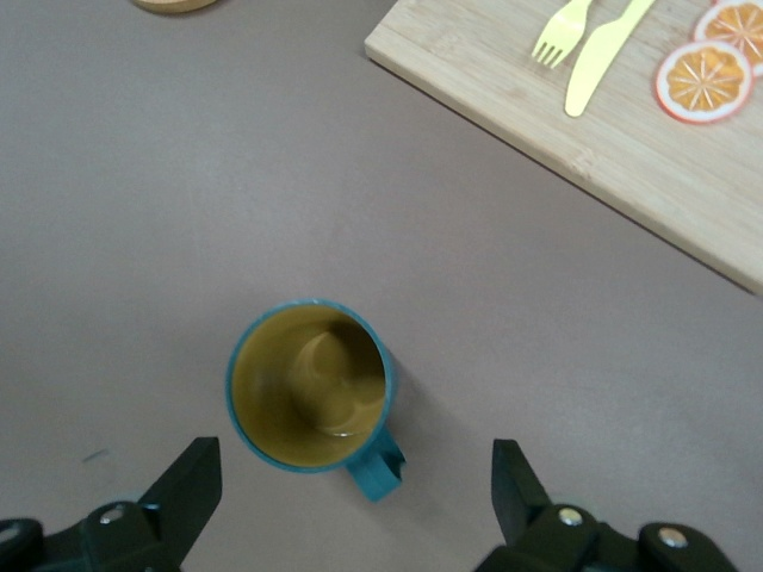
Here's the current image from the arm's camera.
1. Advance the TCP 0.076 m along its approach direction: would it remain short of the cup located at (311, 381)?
yes
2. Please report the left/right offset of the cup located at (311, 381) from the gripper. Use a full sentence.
With respect to the gripper tips, the lateral displacement of the cup located at (311, 381) is 0.040 m left.
